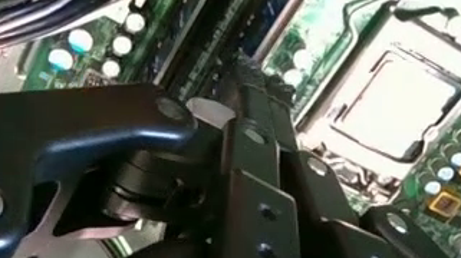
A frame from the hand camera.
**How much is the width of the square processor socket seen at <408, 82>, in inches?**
2.1 in

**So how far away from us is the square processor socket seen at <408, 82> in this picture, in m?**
0.195 m

